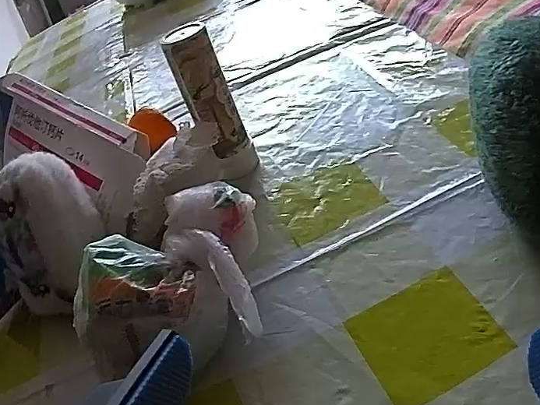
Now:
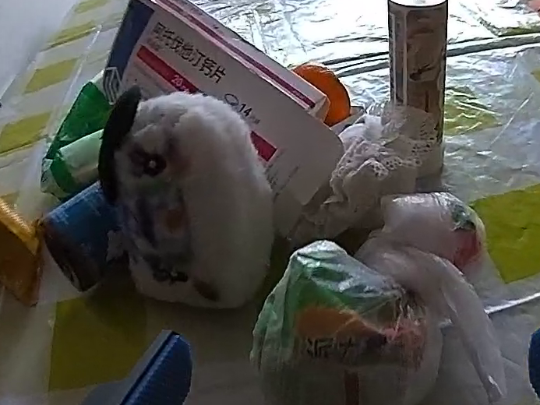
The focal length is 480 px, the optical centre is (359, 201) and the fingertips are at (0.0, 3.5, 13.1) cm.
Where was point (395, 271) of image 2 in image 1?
[174, 249]
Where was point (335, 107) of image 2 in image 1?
[156, 138]
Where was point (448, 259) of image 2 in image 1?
[209, 231]
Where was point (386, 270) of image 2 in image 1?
[169, 249]
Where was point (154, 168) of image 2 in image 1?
[12, 212]
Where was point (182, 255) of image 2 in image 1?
[41, 271]
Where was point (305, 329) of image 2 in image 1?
[94, 296]
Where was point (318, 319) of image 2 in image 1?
[100, 287]
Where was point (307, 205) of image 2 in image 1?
[128, 218]
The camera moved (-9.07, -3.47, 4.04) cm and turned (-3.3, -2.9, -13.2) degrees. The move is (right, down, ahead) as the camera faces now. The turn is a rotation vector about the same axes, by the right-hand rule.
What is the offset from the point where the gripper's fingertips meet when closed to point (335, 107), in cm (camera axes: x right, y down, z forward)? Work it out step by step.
Same point in image 1: (156, 138)
Lens distortion: too large to triangulate
Estimated depth ≈ 26.7 cm
Right of the camera = (x − centre x) × depth ÷ focal length = (335 − 359) × 26.7 ÷ 480 = -1.3 cm
Down from the camera = (y − centre y) × depth ÷ focal length = (107 − 201) × 26.7 ÷ 480 = -5.2 cm
From the fingertips = (right, down, depth) − fingertips = (-1.3, -5.2, 26.7) − (0.0, 3.5, 13.1) = (-1.3, -8.7, 13.6) cm
Between the fingers? no
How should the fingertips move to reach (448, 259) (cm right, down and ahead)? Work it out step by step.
Same point in image 1: (209, 231)
Lens distortion: small
Corrected for the turn = (209, 231) rotated by (3.3, 2.9, 13.2) degrees = (235, 172)
Shift in x = 235 − 448 = -213 px
Pixels from centre = 235 − 359 = -124 px
Depth = (focal length × move right − pixels from centre × move ahead) ÷ shift = (480 × (-9.07) − (-124) × 4.04) ÷ (-213) = (-4353.6 − (-500.96)) ÷ (-213) = -3852.64 ÷ (-213) = 18.1 cm
Right of the camera = (x − centre x) × depth ÷ focal length = (448 − 359) × 18.1 ÷ 480 = 3.4 cm
Down from the camera = (y − centre y) × depth ÷ focal length = (259 − 201) × 18.1 ÷ 480 = 2.2 cm
From the fingertips = (right, down, depth) − fingertips = (3.4, 2.2, 18.1) − (0.0, 3.5, 13.1) = (3.4, -1.3, 5.0) cm
Between the fingers? no
